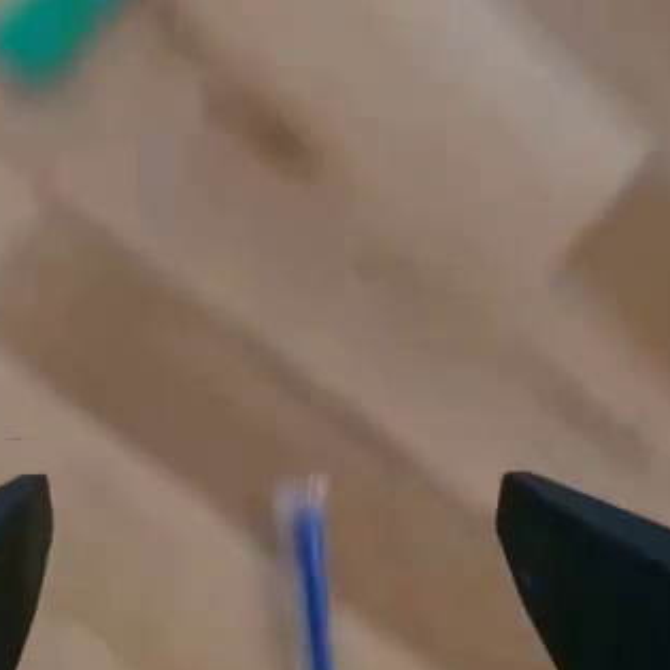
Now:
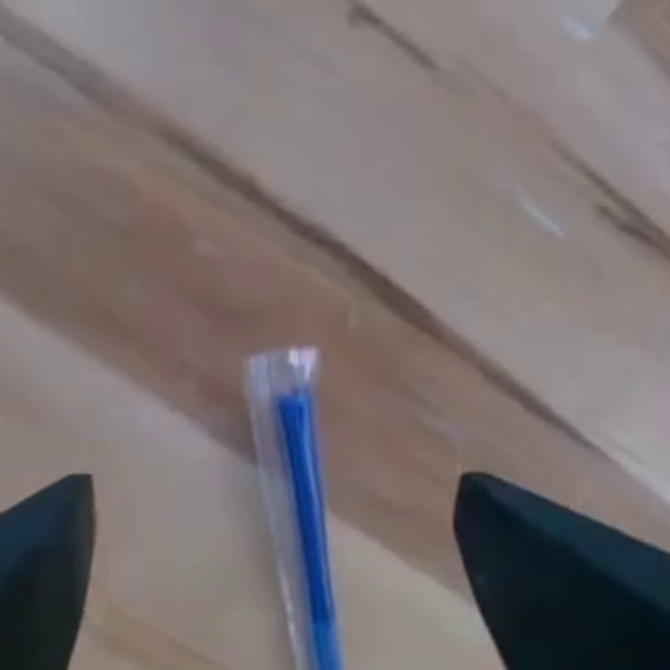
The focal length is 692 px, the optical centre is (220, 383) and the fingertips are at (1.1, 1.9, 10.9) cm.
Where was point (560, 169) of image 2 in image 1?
[539, 369]
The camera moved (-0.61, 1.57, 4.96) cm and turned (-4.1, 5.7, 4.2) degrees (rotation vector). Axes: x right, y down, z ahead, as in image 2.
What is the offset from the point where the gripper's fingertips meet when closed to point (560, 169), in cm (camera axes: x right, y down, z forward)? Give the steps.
Match in image 1: (539, 369)
Lens distortion: small
With the camera's turn undone = (539, 369) rotated by (4.1, -5.7, -4.2) degrees = (457, 301)
Shift in y = 301 - 169 = 132 px
Pixels from centre = 301 - 383 = -82 px
Depth = (focal length · move down - pixels from centre · move ahead) / shift = (692 · 1.57 - (-82) · 4.96) / 132 = (1086.44 - (-406.72)) / 132 = 1493.16 / 132 = 11.3 cm
Right of the camera = (x - centre x) · depth / focal length = (560 - 220) · 11.3 / 692 = 5.6 cm
Down from the camera = (y - centre y) · depth / focal length = (169 - 383) · 11.3 / 692 = -3.5 cm
From the fingertips = (right, down, depth) - fingertips = (5.6, -3.5, 11.3) - (1.1, 1.9, 10.9) = (4.5, -5.4, 0.4) cm
Would the fingertips close on that exact spot? no
